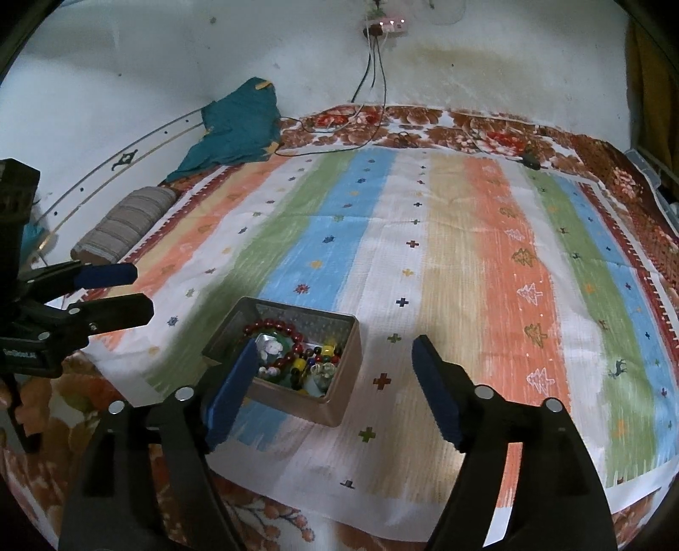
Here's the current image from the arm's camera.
### Answer this for the image: the striped bolster at (123, 221) closer to the camera than pixel (403, 301)? (yes/no)
no

### Of pixel (346, 436) and pixel (484, 299), which sits deeper in the scene?
Looks like pixel (484, 299).

### Guess how far pixel (281, 309) is from the lens. (in m)
Roughly 0.274 m from the viewpoint.

